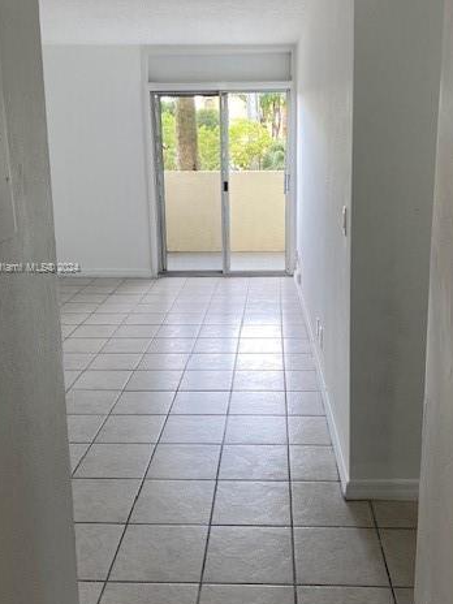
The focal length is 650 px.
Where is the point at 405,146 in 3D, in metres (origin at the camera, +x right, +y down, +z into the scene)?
(0.67, -0.58, 2.39)

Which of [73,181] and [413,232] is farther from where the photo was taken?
[73,181]

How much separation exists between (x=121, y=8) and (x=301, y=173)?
2134 millimetres

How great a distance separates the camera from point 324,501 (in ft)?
8.98

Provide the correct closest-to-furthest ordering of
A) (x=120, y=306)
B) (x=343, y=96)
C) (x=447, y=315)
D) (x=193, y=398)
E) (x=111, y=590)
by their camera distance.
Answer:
(x=447, y=315), (x=111, y=590), (x=343, y=96), (x=193, y=398), (x=120, y=306)

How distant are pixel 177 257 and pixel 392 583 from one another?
18.1 feet

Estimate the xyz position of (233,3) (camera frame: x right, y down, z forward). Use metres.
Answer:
(0.05, -1.96, 4.17)

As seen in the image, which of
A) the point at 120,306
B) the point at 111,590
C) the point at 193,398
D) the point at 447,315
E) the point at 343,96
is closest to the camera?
the point at 447,315

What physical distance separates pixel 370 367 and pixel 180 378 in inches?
69.0

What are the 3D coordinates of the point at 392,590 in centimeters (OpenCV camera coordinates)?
(56, 96, 222)

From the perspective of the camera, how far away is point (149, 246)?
272 inches

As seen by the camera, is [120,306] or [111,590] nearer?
[111,590]

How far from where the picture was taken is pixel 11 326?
1486 millimetres

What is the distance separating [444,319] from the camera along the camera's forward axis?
1.54 metres

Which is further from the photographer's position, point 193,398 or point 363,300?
point 193,398

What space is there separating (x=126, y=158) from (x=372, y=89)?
4.66m

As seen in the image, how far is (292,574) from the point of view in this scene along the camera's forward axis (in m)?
2.31

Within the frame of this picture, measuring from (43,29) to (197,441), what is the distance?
3876 millimetres

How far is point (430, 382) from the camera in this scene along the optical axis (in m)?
1.70

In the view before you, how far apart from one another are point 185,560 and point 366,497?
2.66ft

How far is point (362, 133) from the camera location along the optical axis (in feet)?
7.83

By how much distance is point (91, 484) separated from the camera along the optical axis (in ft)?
9.63

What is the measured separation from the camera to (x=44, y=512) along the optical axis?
1.72 metres
